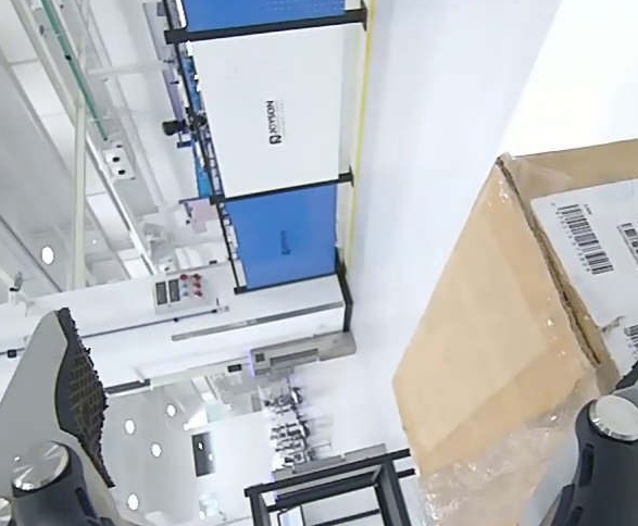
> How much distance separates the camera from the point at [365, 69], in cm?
344 centimeters
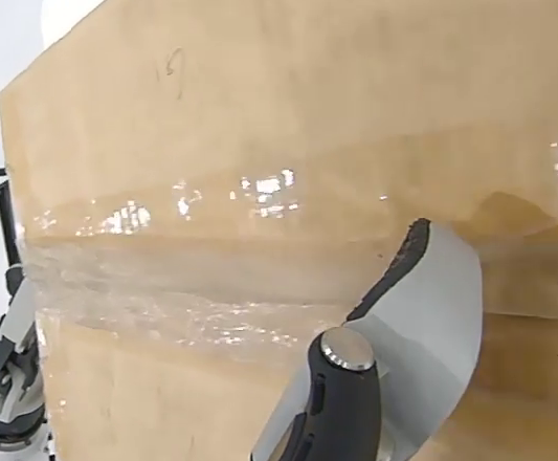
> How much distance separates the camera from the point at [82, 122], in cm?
22 centimeters
